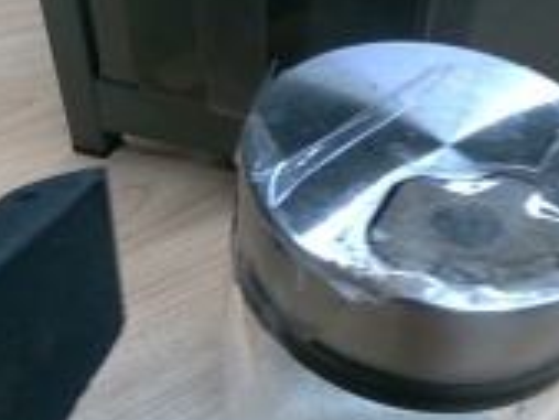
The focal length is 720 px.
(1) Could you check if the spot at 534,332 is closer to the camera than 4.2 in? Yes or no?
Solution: yes
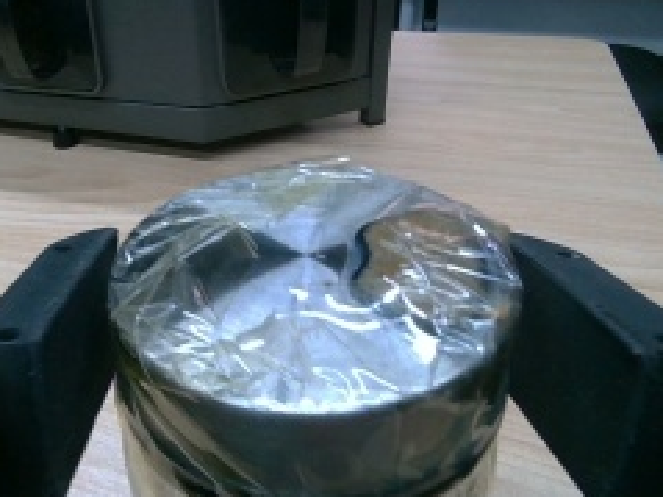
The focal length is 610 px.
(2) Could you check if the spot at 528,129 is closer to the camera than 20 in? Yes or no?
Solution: yes
